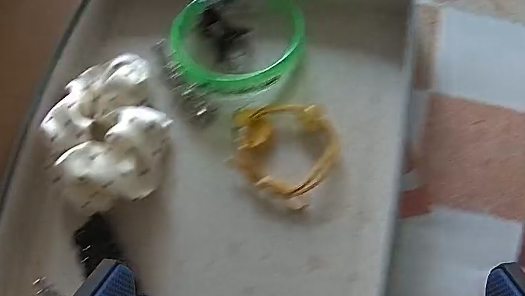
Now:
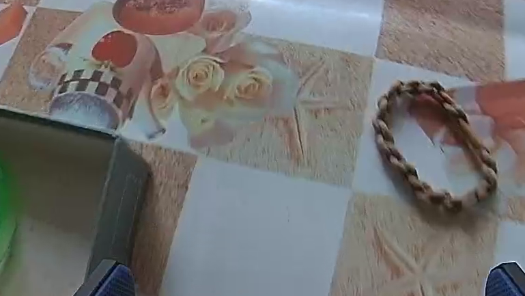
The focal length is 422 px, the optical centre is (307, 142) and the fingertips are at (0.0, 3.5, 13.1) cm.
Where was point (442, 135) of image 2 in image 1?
out of view
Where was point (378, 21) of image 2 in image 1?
out of view
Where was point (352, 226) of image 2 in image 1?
out of view
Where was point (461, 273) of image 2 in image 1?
out of view
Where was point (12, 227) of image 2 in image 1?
[304, 45]
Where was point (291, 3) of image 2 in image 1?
out of view
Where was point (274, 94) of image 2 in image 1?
out of view
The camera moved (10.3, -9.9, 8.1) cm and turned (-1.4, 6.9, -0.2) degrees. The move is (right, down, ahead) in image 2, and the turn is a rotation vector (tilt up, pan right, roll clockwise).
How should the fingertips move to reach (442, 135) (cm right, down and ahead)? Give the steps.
Match in image 1: out of view, so can't triangulate
Estimated depth ≈ 18.1 cm
Right of the camera ≈ 6.0 cm
Down from the camera ≈ -0.3 cm
Offset = (right, down, depth) - fingertips = (6.0, -0.3, 18.1) - (0.0, 3.5, 13.1) = (6.0, -3.8, 5.0) cm
Would closing now pinch that exact spot? no
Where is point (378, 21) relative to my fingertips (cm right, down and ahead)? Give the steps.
Match in image 1: out of view, so can't triangulate
Estimated depth ≈ 20.2 cm
Right of the camera ≈ 3.5 cm
Down from the camera ≈ -6.0 cm
Offset = (right, down, depth) - fingertips = (3.5, -6.0, 20.2) - (0.0, 3.5, 13.1) = (3.5, -9.5, 7.1) cm
Would closing now pinch that exact spot? no
